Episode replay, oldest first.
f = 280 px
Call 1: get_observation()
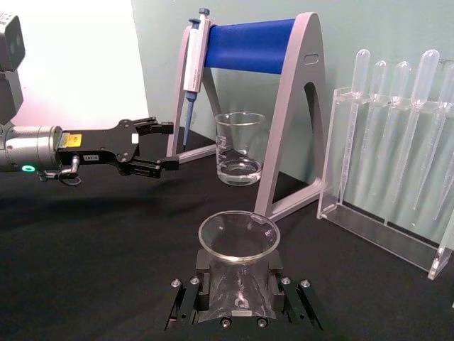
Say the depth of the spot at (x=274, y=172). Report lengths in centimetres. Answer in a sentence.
I'd estimate 37.6 centimeters.

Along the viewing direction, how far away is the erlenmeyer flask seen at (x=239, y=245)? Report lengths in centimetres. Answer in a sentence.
It's about 16.4 centimeters away.

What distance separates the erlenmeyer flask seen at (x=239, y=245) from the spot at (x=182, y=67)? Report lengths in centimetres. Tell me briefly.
Approximately 42.0 centimeters.

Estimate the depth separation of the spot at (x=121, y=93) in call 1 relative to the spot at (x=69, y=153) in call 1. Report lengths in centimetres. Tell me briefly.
65.0 centimeters farther.

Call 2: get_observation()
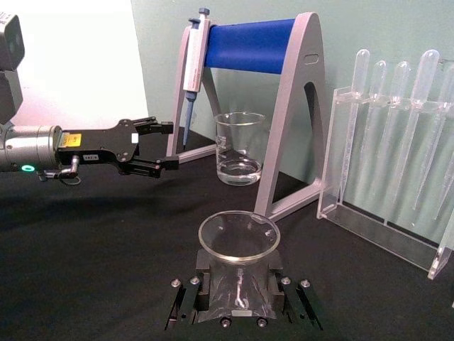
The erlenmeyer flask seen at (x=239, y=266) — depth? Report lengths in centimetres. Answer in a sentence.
The depth is 14.1 centimeters.

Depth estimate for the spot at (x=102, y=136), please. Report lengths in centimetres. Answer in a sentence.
I'd estimate 36.3 centimeters.

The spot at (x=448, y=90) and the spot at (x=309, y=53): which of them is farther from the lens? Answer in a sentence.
The spot at (x=309, y=53) is the more distant one.

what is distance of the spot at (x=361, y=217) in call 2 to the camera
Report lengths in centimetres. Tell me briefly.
About 39.4 centimeters.

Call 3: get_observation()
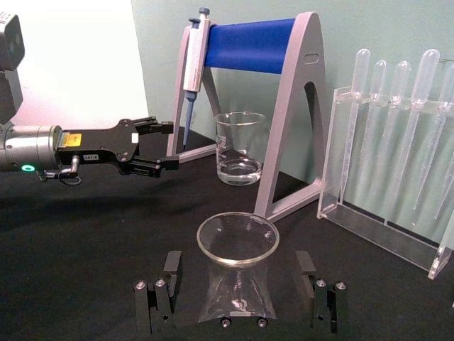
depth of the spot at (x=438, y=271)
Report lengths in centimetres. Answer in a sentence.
It's 30.7 centimeters away.

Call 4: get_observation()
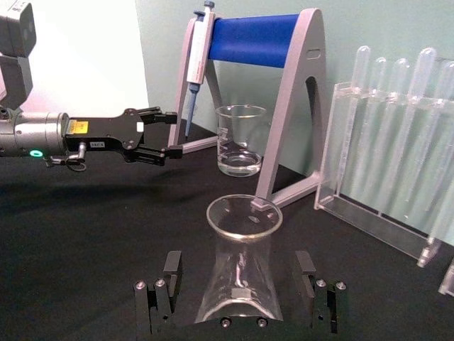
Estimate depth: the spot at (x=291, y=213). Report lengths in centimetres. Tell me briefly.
41.7 centimeters or so.

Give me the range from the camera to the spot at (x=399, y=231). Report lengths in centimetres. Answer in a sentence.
The spot at (x=399, y=231) sits about 36.6 centimeters away.

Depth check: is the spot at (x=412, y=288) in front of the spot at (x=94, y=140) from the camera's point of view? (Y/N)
Y

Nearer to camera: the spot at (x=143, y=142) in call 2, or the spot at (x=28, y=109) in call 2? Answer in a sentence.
That's the spot at (x=143, y=142) in call 2.

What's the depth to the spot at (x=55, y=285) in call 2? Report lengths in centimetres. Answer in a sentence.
The spot at (x=55, y=285) in call 2 sits about 30.8 centimeters away.

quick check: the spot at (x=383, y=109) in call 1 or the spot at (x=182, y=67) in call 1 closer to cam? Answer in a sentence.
The nearer one is the spot at (x=383, y=109) in call 1.

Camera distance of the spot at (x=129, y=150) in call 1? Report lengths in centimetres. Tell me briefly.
Depth: 35.3 centimeters.

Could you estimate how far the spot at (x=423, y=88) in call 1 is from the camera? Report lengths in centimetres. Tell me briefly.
Depth: 27.5 centimeters.

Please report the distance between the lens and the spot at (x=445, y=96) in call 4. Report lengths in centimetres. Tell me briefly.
Depth: 28.2 centimeters.

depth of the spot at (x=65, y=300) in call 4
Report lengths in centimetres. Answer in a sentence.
I'd say 28.1 centimeters.

